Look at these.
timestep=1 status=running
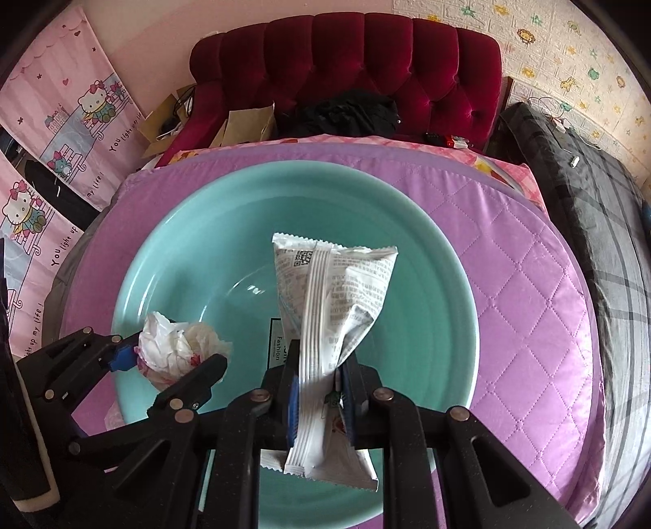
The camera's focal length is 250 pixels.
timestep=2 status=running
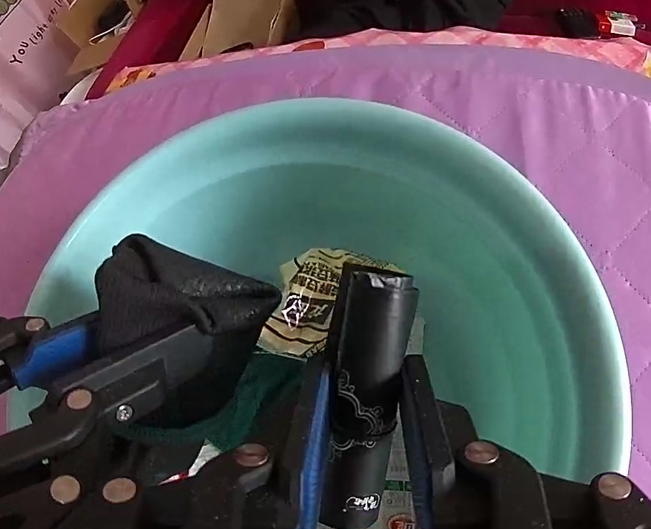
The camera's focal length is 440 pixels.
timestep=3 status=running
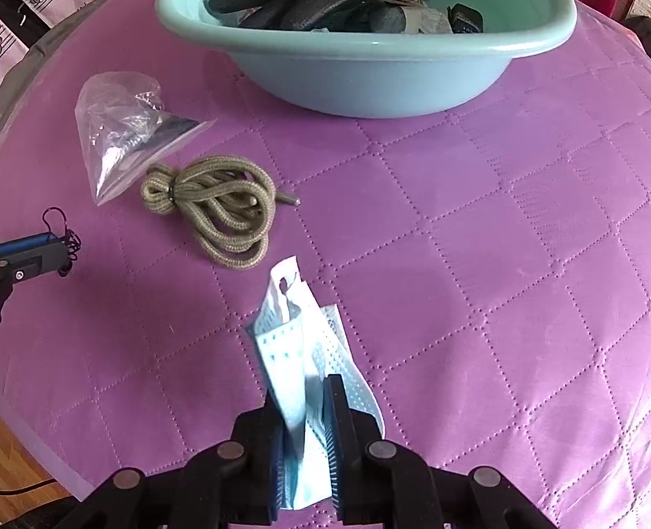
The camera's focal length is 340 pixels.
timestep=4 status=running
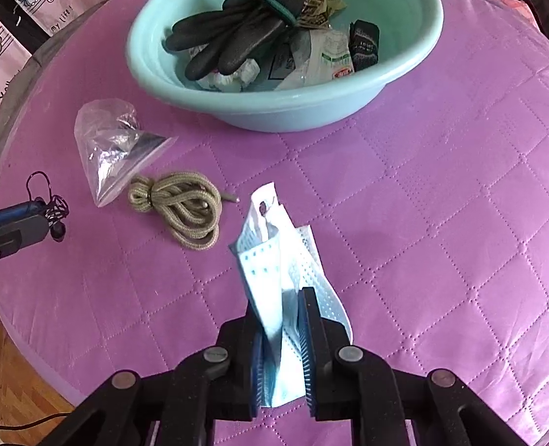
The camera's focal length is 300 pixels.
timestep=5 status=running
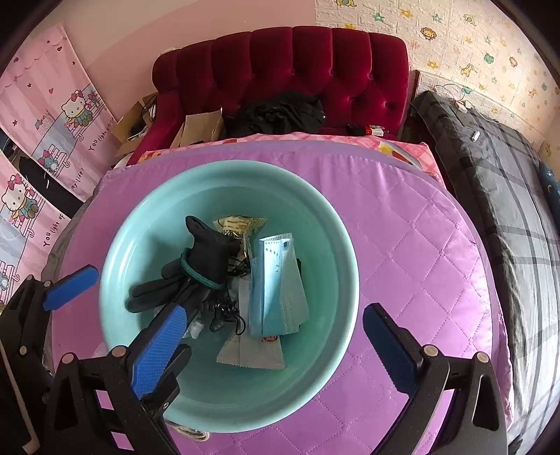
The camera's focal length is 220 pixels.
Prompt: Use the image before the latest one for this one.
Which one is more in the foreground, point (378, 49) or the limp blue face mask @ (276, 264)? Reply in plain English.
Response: The nearer to the camera, of point (378, 49) and the limp blue face mask @ (276, 264), is the limp blue face mask @ (276, 264).

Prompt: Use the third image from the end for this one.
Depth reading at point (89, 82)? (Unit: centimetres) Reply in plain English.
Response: The distance from the camera to point (89, 82) comes out to 17.2 centimeters.

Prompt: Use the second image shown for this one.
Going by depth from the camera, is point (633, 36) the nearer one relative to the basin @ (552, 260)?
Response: no

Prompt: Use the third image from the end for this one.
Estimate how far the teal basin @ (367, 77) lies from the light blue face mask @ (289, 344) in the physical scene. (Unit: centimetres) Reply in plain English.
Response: The light blue face mask @ (289, 344) and the teal basin @ (367, 77) sit about 12.8 centimeters from each other.

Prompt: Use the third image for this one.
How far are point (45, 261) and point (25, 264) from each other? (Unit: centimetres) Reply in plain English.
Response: The actual distance between point (45, 261) and point (25, 264) is close to 1.6 centimeters.

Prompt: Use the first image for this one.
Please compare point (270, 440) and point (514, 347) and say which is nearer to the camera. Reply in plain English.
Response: When point (270, 440) and point (514, 347) are compared by distance to the camera, the closer is point (270, 440).

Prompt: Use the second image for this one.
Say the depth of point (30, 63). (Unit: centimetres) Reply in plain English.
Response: Point (30, 63) sits 108.4 centimeters from the camera.

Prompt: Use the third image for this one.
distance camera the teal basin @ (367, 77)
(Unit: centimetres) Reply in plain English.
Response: Looking through the camera, the teal basin @ (367, 77) is about 14.6 centimeters away.

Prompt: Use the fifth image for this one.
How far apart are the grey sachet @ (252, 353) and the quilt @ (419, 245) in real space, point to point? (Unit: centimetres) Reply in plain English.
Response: The quilt @ (419, 245) lies at a distance from the grey sachet @ (252, 353) of about 24.7 centimeters.

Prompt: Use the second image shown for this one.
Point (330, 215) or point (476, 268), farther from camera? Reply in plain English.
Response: Of point (330, 215) and point (476, 268), the one with the larger depth is point (330, 215).

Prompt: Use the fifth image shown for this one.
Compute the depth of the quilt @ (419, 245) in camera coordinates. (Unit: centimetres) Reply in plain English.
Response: The quilt @ (419, 245) appears at a camera distance of 24.2 centimeters.

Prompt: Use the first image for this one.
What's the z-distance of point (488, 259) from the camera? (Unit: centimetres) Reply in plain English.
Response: From where the picture was taken, point (488, 259) is about 22.6 centimeters away.

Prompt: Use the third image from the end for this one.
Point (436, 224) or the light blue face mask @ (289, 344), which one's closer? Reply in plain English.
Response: Looking at the light blue face mask @ (289, 344) and point (436, 224), what sits nearer the lens is the light blue face mask @ (289, 344).

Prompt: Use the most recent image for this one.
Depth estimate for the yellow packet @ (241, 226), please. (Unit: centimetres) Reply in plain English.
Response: The range from the camera to the yellow packet @ (241, 226) is 25.3 centimeters.

